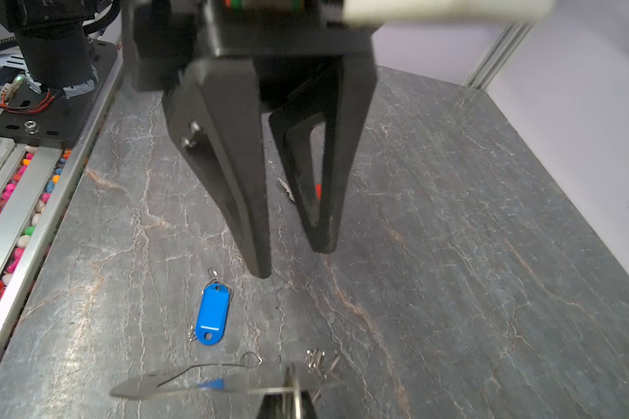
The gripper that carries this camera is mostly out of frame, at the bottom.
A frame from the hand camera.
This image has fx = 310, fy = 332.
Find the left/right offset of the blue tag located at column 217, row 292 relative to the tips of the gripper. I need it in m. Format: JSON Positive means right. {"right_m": -0.054}
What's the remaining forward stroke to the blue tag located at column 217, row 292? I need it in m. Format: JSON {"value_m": 0.150}
